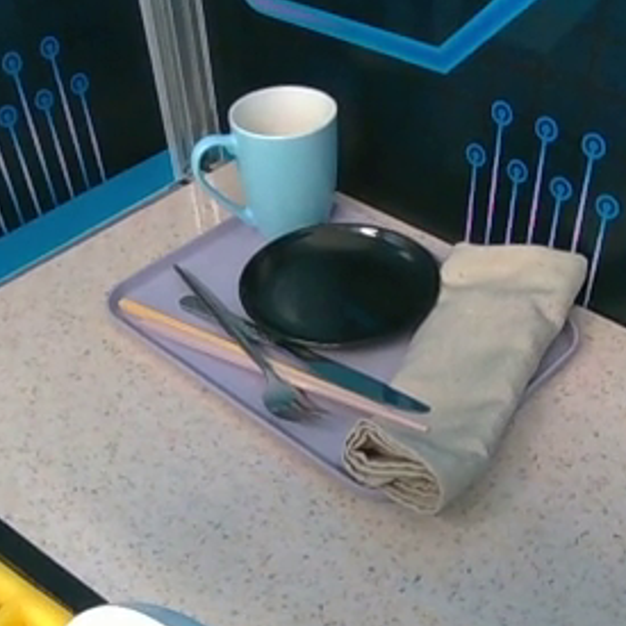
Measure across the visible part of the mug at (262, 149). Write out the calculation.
True span ~ 11.1 cm
Opposite edges: (262, 89), (262, 233)
Span in pixels = 233 - 89 = 144 px
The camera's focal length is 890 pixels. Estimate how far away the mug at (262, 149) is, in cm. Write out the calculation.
Depth = focal length * true span / span in pixels = 890 * 11.1 / 144 = 68.6 cm
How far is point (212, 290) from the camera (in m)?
0.691
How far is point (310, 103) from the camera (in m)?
0.695
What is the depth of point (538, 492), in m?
0.547
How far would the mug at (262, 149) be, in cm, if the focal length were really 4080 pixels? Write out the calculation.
Depth = focal length * true span / span in pixels = 4080 * 11.1 / 144 = 314.5 cm
